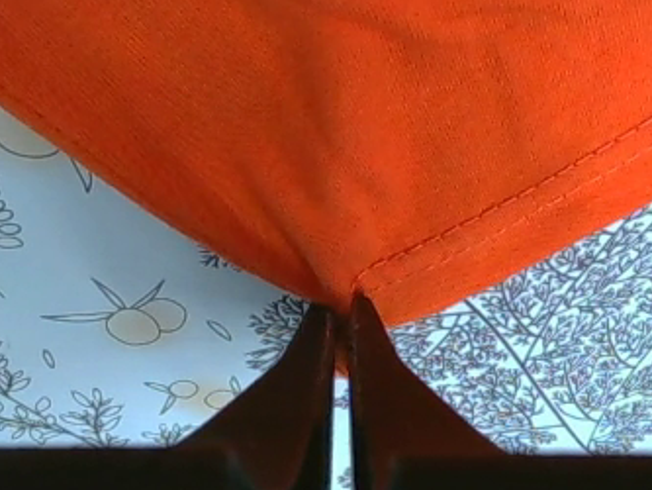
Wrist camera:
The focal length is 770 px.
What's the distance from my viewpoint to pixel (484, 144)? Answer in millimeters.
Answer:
In camera coordinates, pixel (484, 144) has a depth of 127 mm.
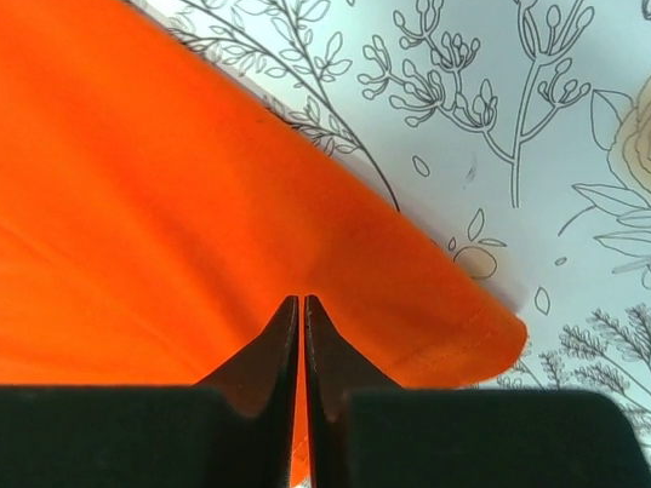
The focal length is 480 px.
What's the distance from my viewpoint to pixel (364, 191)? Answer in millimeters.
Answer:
In camera coordinates, pixel (364, 191) has a depth of 143 mm.
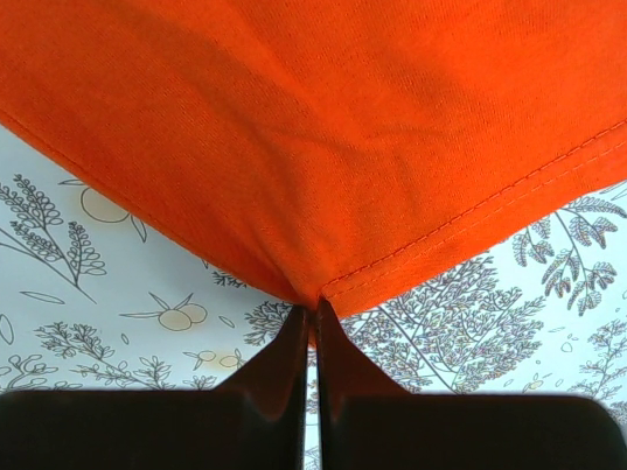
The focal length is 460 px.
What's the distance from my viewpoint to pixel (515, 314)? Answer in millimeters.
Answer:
In camera coordinates, pixel (515, 314) has a depth of 177 mm.
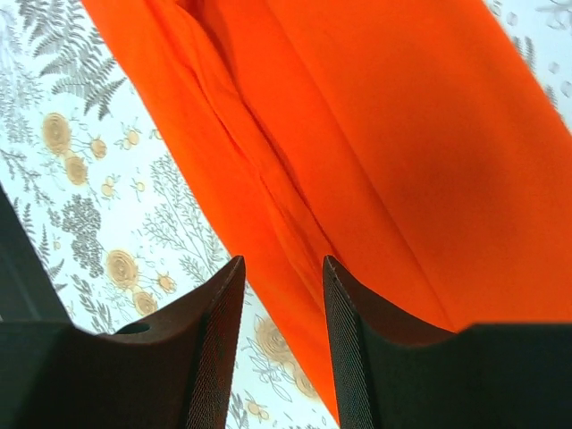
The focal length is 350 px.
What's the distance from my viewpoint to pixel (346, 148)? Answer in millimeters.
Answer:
In camera coordinates, pixel (346, 148) has a depth of 233 mm.
